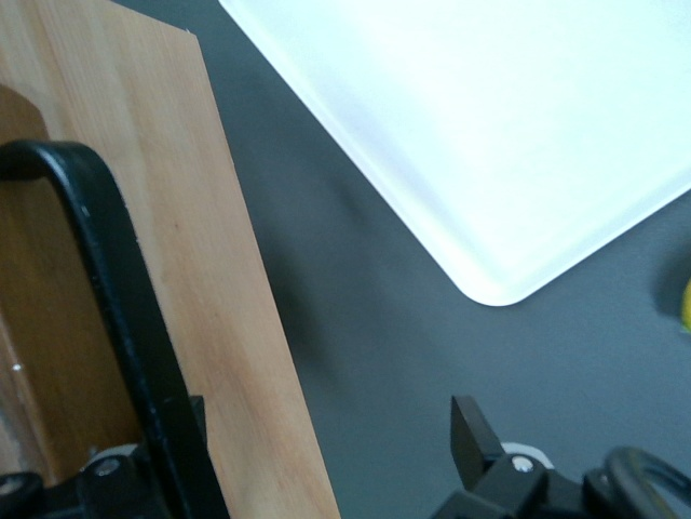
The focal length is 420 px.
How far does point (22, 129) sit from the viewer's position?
0.130 metres

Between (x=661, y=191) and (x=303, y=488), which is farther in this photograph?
(x=661, y=191)

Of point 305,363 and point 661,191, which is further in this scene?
point 305,363

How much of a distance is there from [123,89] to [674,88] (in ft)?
1.029

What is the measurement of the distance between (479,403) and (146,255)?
1.007ft

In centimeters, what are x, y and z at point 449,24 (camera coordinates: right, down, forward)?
(7.2, -17.2, 30.2)

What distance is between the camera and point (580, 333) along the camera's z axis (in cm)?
31.6

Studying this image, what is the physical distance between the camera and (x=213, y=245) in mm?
188

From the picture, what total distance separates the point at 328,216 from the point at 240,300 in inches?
7.63

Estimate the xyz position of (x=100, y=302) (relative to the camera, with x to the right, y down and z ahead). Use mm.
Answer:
(-59, 10, 98)

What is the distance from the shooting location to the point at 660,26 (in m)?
0.257

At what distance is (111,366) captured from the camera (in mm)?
134

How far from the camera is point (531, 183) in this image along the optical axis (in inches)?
11.98

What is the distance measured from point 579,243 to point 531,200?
0.046 meters

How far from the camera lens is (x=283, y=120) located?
372mm

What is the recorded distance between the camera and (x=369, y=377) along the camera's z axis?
39.9cm

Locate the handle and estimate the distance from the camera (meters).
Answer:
[120,324], 0.099 meters

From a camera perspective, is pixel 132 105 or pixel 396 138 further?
pixel 396 138
